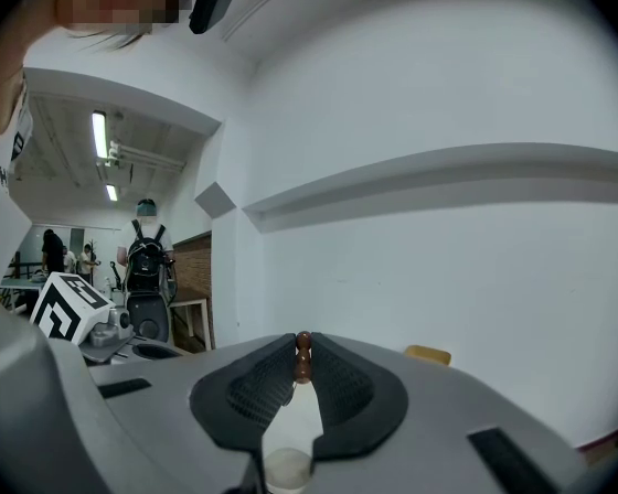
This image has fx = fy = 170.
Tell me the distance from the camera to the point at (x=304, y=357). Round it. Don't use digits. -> Ten centimetres.
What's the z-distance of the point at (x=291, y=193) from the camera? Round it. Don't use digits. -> Eighty-two centimetres.
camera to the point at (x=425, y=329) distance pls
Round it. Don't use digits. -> Fifty-three centimetres.
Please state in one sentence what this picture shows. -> The picture shows a wide-angle view from a gripper holding a slender object with a brown top and a pale lower part, with a white-walled room and several people in the background.
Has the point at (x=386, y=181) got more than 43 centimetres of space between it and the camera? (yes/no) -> Yes.
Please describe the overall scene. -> A gripper with dark jaws is in the foreground, in front of a large, plain white wall with a recessed ledge. To the left, an opening leads to a further area where a person wearing a black backpack stands and other people are visible farther away. A white cube with black marker patterns is also on the left.
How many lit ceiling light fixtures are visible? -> Two light fixtures.
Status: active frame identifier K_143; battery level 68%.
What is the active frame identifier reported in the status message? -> The active frame identifier is K_143.
